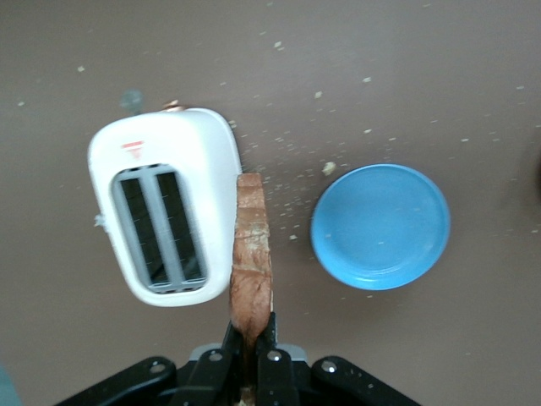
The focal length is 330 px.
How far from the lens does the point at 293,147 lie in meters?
0.480

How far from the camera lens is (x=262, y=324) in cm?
13.6

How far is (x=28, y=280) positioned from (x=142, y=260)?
0.361 meters

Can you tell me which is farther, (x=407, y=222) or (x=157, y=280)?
(x=407, y=222)

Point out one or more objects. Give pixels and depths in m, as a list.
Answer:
- blue plate (380, 227): 0.498 m
- white toaster (173, 161): 0.332 m

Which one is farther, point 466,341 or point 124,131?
point 466,341

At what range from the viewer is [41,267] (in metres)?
0.572

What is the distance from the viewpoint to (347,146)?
1.554ft

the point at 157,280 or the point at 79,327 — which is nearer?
the point at 157,280

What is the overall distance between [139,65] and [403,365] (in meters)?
0.648

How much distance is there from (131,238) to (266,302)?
27.9cm

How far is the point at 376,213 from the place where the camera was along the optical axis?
1.614 feet

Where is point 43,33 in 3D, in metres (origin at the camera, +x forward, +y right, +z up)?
(0.460, -0.325, 0.245)

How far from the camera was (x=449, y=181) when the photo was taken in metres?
0.477

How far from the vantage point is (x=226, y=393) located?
10.9cm

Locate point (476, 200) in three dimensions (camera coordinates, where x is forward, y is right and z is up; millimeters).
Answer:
(481, 301, 10)

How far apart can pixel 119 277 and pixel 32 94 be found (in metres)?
0.315

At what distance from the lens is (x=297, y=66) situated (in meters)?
0.448
